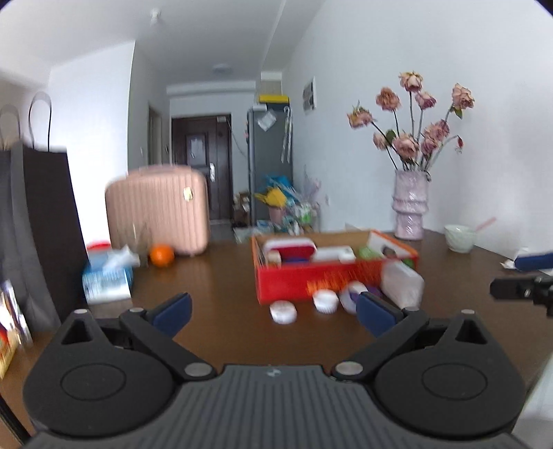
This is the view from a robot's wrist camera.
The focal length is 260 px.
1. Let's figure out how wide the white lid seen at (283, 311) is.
4.0 centimeters.
